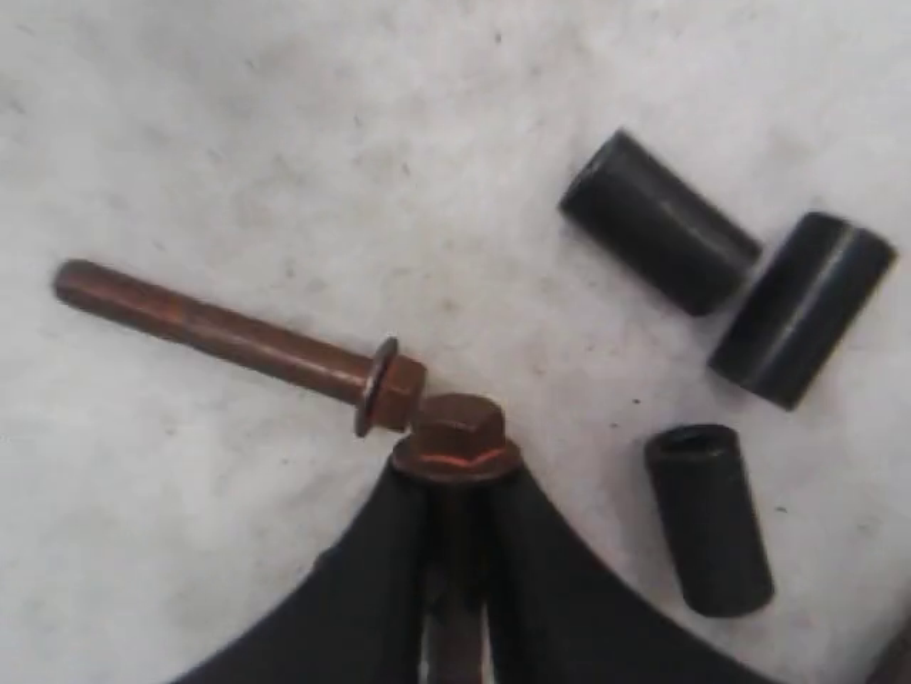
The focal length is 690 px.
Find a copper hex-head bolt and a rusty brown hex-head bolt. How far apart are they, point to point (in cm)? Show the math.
Copper hex-head bolt: pixel (385, 385), depth ≈ 12.0 cm
Rusty brown hex-head bolt: pixel (460, 445), depth ≈ 10.1 cm
Difference across the image ≈ 1.5 cm
Depth difference = 12.0 − 10.1 = 1.9 cm
Total distance = √(difference across the image² + depth difference²) = √(1.5² + 1.9²) = 2.4 cm
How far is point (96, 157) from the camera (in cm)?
12.8
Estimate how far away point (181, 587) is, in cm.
14.4
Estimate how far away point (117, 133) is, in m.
0.127
